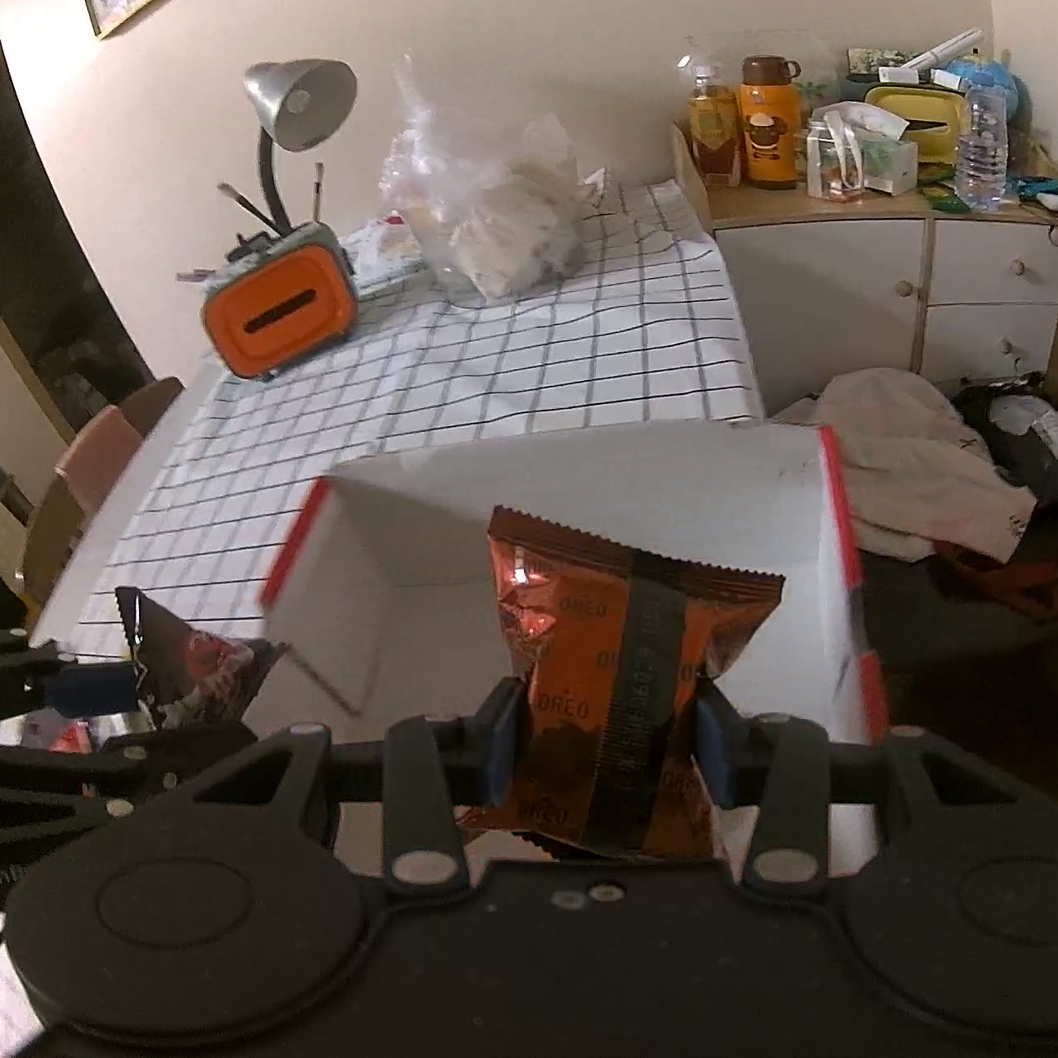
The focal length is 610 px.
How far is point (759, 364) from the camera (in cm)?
81.2
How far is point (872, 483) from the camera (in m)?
0.712
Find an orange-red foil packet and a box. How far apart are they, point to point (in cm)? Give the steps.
Orange-red foil packet: at (614, 633), depth ~ 12.9 cm
Box: at (381, 580), depth ~ 38.3 cm
Gap across the image ~ 15.1 cm
Depth gap = 38.3 - 12.9 = 25.4 cm
Distance = sqrt(gap across the image**2 + depth gap**2) = sqrt(15.1**2 + 25.4**2) = 29.5 cm
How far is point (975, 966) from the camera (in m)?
0.037
